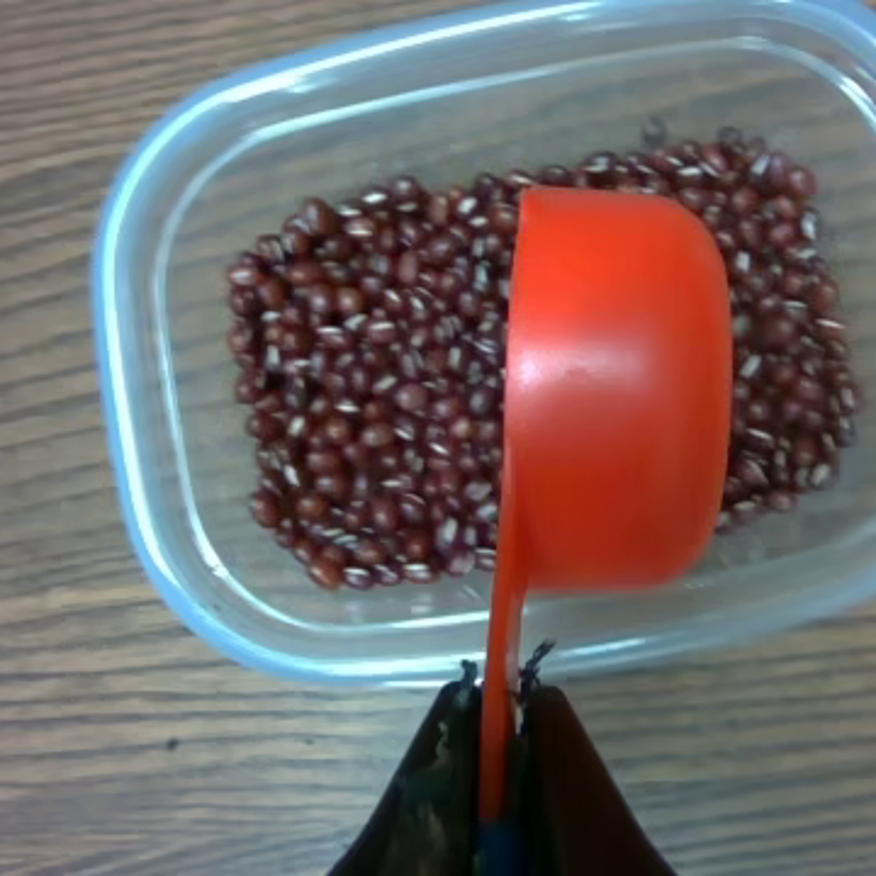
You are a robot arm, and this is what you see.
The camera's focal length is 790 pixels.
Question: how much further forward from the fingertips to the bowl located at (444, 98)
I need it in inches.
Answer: 6.4 inches more.

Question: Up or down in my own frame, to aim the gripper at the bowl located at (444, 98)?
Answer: Move the gripper up.

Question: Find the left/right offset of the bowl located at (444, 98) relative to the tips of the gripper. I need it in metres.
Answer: 0.022 metres to the left, more or less.

